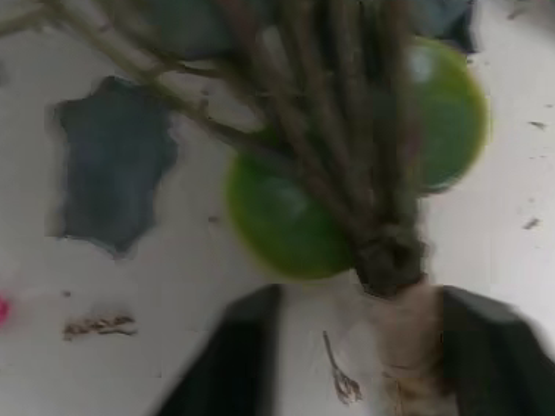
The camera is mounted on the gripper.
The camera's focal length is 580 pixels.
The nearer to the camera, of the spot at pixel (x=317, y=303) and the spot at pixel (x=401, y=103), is the spot at pixel (x=401, y=103).
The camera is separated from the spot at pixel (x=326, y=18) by 3.5 inches.
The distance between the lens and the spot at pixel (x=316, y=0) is 3.5 inches.
